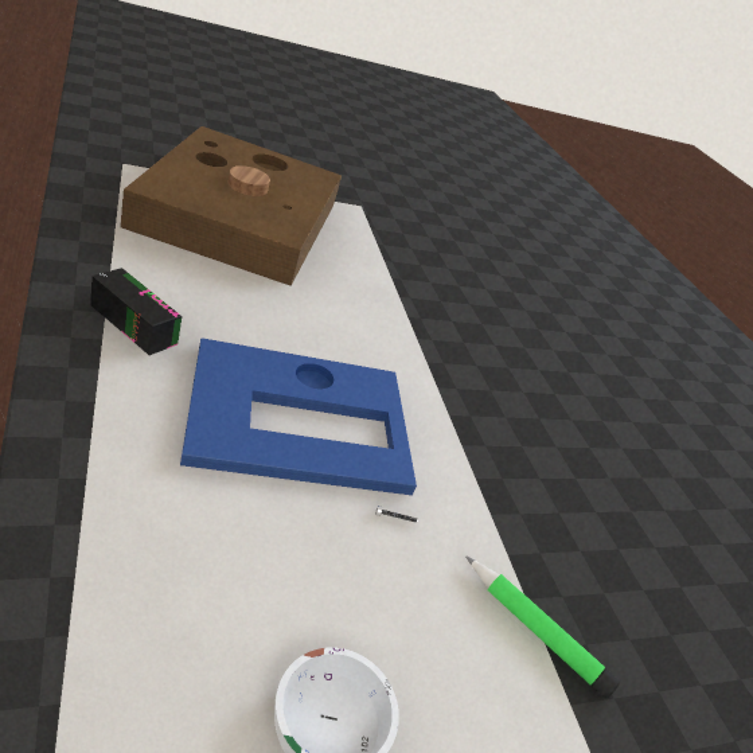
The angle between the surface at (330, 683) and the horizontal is 0°.
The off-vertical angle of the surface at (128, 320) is 0°.
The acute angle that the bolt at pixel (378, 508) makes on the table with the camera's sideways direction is 4°.
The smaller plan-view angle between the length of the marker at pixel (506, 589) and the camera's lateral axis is 43°.
